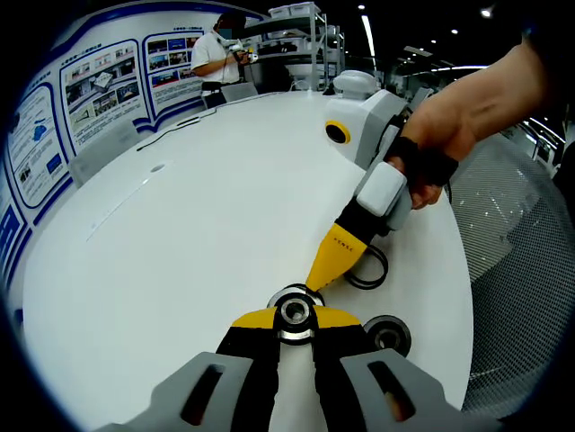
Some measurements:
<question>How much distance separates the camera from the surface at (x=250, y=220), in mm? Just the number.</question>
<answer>218</answer>
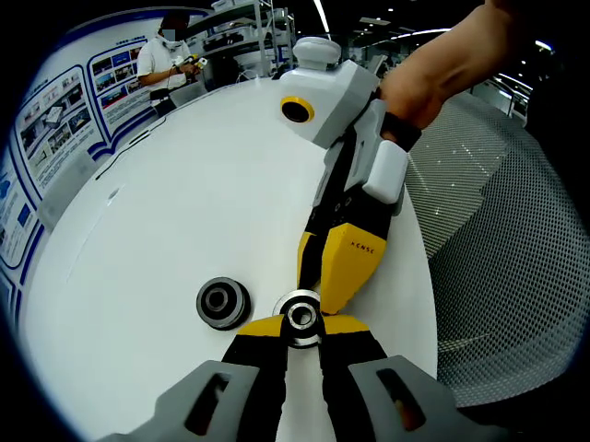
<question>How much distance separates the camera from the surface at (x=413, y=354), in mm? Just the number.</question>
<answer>107</answer>
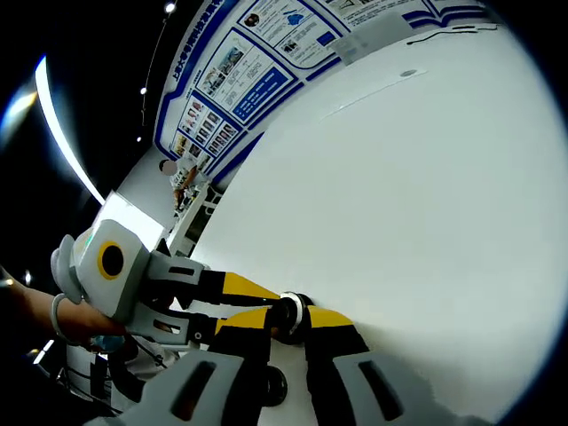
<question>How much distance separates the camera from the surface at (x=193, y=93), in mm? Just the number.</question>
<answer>2079</answer>
